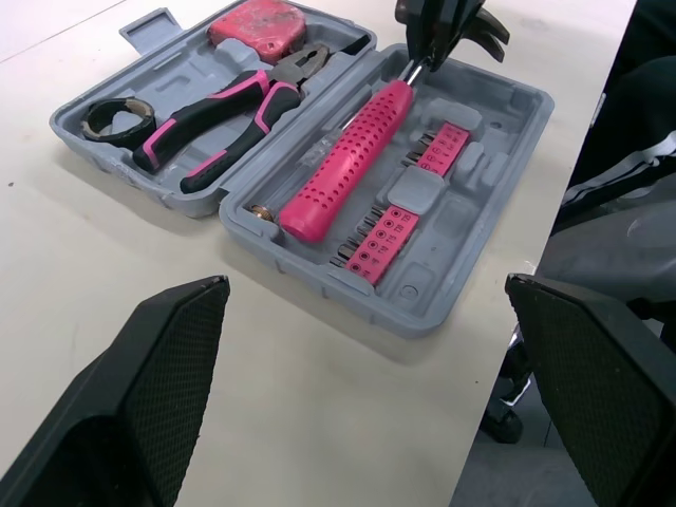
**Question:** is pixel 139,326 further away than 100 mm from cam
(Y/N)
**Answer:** N

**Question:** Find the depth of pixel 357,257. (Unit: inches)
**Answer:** 7.8 in or so.

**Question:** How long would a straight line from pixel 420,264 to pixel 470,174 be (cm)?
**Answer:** About 6.6 cm apart.

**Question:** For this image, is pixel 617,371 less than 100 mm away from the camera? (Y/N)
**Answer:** Y

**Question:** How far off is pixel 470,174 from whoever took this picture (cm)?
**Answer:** Approximately 23.3 cm.

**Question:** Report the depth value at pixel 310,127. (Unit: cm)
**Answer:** The camera is 24.3 cm from pixel 310,127.

